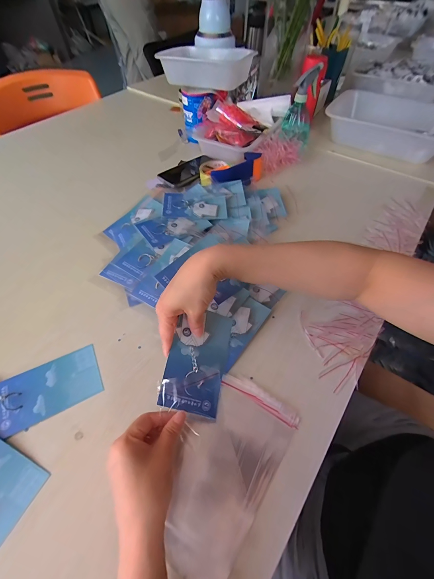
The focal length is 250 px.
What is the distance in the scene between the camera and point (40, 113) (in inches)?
39.54

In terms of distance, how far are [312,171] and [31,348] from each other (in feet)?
2.483

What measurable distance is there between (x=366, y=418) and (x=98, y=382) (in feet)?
1.581

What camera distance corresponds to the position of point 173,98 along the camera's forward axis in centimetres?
94.3

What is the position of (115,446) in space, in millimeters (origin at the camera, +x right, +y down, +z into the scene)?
(-102, 158, 250)

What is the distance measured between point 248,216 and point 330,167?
35.4 cm

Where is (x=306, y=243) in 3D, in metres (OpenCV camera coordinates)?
(0.111, -0.057, 0.307)

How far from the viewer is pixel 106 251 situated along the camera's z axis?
51.4 cm

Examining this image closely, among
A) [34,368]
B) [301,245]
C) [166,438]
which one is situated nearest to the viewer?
[166,438]

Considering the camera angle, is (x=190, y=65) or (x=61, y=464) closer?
(x=61, y=464)

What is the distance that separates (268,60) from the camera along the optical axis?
89.7cm

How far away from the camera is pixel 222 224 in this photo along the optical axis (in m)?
0.511

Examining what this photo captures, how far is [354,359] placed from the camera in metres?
0.376

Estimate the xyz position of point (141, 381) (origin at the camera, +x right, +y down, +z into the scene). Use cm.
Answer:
(-11.1, 13.4, 36.2)

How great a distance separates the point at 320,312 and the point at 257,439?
8.78 inches

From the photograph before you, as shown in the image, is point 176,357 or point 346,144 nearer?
point 176,357

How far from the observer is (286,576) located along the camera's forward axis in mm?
404

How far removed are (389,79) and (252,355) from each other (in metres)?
1.212

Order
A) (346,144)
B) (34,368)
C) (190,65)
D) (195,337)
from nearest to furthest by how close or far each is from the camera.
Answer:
(195,337)
(34,368)
(190,65)
(346,144)

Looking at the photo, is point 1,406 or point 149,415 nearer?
point 149,415

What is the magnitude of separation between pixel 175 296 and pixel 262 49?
105.9cm

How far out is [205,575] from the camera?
9.79 inches

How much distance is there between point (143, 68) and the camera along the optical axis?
170.5 centimetres
